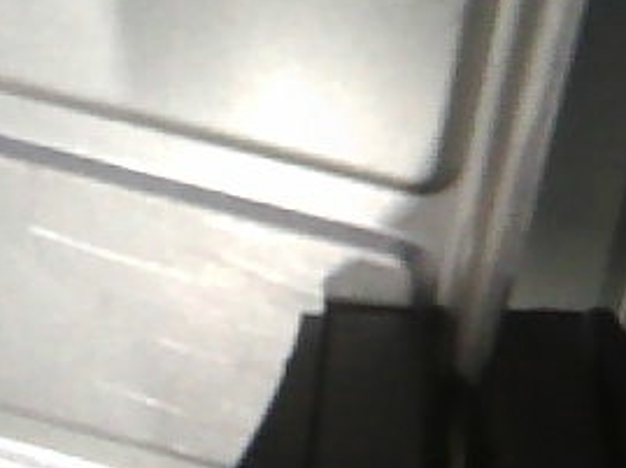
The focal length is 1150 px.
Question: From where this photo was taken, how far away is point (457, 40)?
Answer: Depth: 4.5 inches.

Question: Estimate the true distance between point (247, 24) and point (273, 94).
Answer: Straight line: 0.3 inches.

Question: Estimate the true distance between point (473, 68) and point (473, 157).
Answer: It comes to 0.4 inches.

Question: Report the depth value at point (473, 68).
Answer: Roughly 4.5 inches from the viewpoint.

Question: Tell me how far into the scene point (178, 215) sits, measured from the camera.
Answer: 5.1 inches from the camera.

